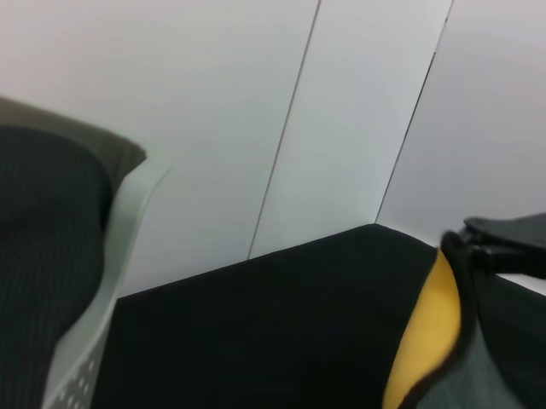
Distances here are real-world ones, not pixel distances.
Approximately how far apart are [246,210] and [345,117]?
0.207 meters

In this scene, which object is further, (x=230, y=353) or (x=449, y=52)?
(x=449, y=52)

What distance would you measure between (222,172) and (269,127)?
7.8cm

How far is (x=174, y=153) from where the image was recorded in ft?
1.525

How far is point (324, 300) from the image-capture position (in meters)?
0.591

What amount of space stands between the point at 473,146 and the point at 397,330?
0.416 metres

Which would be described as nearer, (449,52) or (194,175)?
(194,175)

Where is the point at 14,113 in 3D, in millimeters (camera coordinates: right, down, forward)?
(-110, -41, 229)

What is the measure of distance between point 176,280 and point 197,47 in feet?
0.776

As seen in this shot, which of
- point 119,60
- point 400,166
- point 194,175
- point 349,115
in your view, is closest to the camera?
point 119,60

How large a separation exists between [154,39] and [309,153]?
29.6 cm

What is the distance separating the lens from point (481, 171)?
33.64 inches

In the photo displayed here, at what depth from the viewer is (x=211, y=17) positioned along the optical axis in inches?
17.34

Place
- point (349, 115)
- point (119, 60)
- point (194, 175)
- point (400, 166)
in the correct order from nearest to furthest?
point (119, 60) → point (194, 175) → point (349, 115) → point (400, 166)

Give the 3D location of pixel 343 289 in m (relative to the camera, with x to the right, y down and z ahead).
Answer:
(0.092, 0.101, 0.633)

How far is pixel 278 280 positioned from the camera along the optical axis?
606 mm

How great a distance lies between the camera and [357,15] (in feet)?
2.045

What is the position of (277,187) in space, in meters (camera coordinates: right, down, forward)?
(0.012, -0.024, 0.625)

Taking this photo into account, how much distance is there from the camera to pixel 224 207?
55.5cm

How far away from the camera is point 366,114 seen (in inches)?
29.39

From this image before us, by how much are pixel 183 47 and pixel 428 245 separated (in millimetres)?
613

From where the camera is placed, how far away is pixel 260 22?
0.492 metres

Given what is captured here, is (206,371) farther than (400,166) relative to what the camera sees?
No
